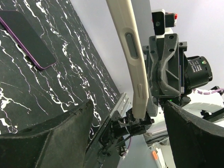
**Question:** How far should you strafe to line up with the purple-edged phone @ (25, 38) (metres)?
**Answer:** 0.243 m left

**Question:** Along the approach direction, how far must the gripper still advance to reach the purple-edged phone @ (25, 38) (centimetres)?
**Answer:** About 22.2 cm

